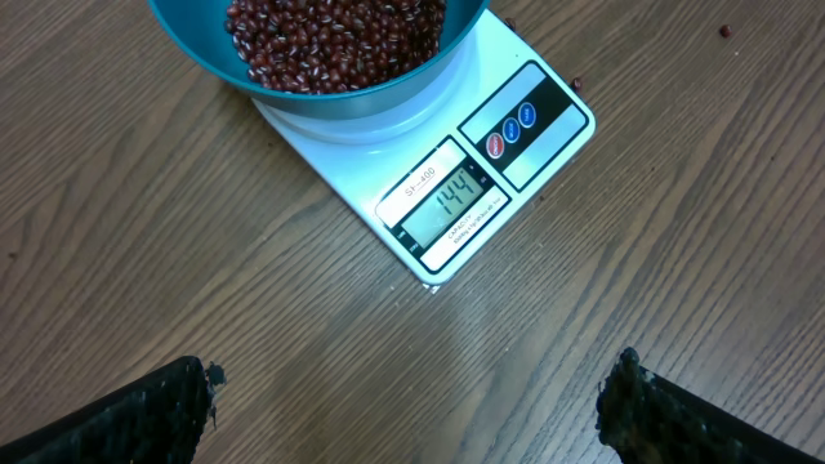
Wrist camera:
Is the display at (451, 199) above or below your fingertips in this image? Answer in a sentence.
In the image, the display at (451, 199) is above the fingertips.
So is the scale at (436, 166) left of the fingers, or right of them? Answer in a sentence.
From the hand's current position, the scale at (436, 166) is to the right.
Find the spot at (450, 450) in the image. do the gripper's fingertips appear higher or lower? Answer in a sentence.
In the image, the gripper's fingertips appear higher than the spot at (450, 450).
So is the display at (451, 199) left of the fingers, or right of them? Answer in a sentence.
From the hand's current position, the display at (451, 199) is to the right.
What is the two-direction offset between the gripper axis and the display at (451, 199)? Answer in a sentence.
The in-plane displacement from the gripper axis to the display at (451, 199) amounts to 2.3 centimetres to the right and 2.1 centimetres down.
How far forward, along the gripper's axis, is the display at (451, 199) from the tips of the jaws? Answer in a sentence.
The fingertips would come level with the display at (451, 199) after a forward move of 16.7 centimetres.
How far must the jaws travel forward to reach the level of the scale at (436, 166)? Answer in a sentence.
The approach-axis offset between the TCP and the scale at (436, 166) is 17.6 centimetres.
